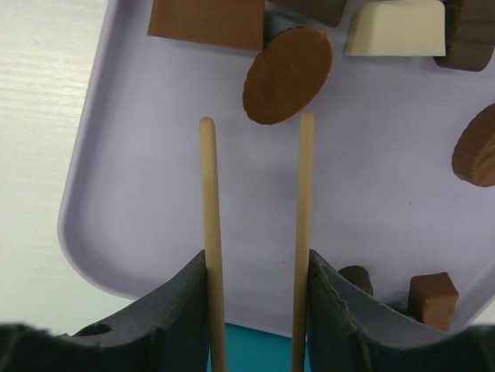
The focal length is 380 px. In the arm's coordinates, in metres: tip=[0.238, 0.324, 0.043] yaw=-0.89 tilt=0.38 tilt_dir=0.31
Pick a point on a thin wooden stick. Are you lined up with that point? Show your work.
Thin wooden stick: pixel (208, 203)
Going straight down, the gripper lands at: (248, 215)
Error right in the picture ≈ -0.017 m
Error up in the picture ≈ 0.029 m
Picture right, in the arm's axes = (cos(yaw), sin(yaw)) = (cos(-0.89), sin(-0.89)) = (0.629, -0.777)
Picture up, in the arm's axes = (-sin(yaw), cos(yaw)) = (0.777, 0.629)
Move = error right · picture right + error up · picture up = -0.017 · (0.629, -0.777) + 0.029 · (0.777, 0.629) = (0.012, 0.031) m
Goal = tip + move = (0.238, 0.324) + (0.012, 0.031) = (0.250, 0.355) m
Length of the move = √(0.012² + 0.031²) = 0.033 m
Lined up (within 0.02 m)? 0.033 ≥ 0.02, so no
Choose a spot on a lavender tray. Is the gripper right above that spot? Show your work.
Lavender tray: pixel (384, 213)
Going straight down, the gripper lands at: (248, 215)
Error right in the picture ≈ 0.066 m
Error up in the picture ≈ -0.003 m
Picture right, in the arm's axes = (cos(yaw), sin(yaw)) = (cos(-0.89), sin(-0.89)) = (0.629, -0.777)
Picture up, in the arm's axes = (-sin(yaw), cos(yaw)) = (0.777, 0.629)
Move = error right · picture right + error up · picture up = 0.066 · (0.629, -0.777) + (-0.003) · (0.777, 0.629) = (0.039, -0.053) m
Goal = tip + move = (0.238, 0.324) + (0.039, -0.053) = (0.277, 0.271) m
Length of the move = √(0.039² + (-0.053)²) = 0.066 m
Lined up (within 0.02 m)? 0.066 ≥ 0.02, so no
